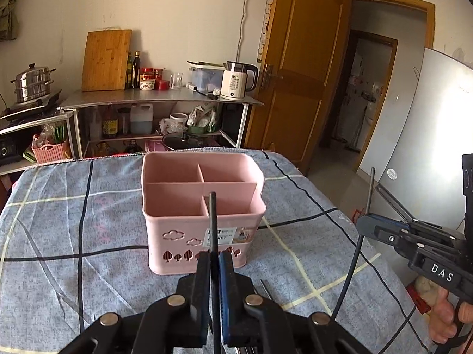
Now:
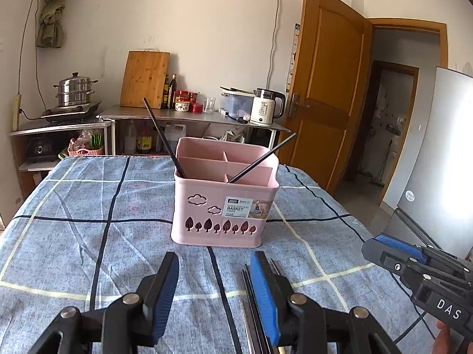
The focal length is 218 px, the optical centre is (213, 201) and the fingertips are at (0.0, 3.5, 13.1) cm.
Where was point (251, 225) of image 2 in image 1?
[236, 249]
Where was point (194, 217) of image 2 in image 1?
[172, 250]
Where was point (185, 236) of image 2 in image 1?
[164, 268]
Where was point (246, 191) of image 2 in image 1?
[229, 221]
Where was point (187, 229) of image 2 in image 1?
[166, 260]
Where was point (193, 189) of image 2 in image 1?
[168, 226]
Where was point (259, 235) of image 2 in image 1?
[244, 255]
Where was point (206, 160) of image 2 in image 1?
[178, 184]
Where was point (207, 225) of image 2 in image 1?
[186, 255]
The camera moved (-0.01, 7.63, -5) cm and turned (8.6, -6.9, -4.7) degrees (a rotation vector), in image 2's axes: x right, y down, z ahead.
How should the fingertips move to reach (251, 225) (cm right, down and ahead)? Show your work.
Match in image 1: (236, 249)
Lens distortion: small
Without the rotation = (236, 249) rotated by (-8.6, 6.9, 4.7) degrees = (259, 289)
Shift in y = 289 - 225 = 64 px
Pixels from centre = 289 - 201 = 88 px
Depth = (focal length × move down - pixels from centre × move ahead) / shift = (218 × 7.63 - 88 × (-5)) / 64 = (1663.34 - (-440)) / 64 = 2103.34 / 64 = 32.9 cm
Right of the camera ≈ 5.9 cm
Down from the camera ≈ 3.6 cm
Offset = (right, down, depth) - fingertips = (5.9, 3.6, 32.9) - (0.0, 3.5, 13.1) = (5.9, 0.1, 19.8) cm
Would the fingertips close on that exact spot? no
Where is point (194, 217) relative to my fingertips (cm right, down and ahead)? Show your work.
Match in image 1: (172, 250)
Lens distortion: small
Without the rotation = (172, 250) rotated by (-8.6, 6.9, 4.7) degrees = (192, 282)
Shift in y = 282 - 217 = 65 px
Pixels from centre = 282 - 201 = 81 px
Depth = (focal length × move down - pixels from centre × move ahead) / shift = (218 × 7.63 - 81 × (-5)) / 65 = (1663.34 - (-405)) / 65 = 2068.34 / 65 = 31.8 cm
Right of the camera = (x - centre x) × depth / focal length = (194 - 213) × 31.8 / 218 = -2.8 cm
Down from the camera = (y - centre y) × depth / focal length = (217 - 201) × 31.8 / 218 = 2.3 cm
Offset = (right, down, depth) - fingertips = (-2.8, 2.3, 31.8) - (0.0, 3.5, 13.1) = (-2.8, -1.2, 18.7) cm
Would the fingertips close on that exact spot? no
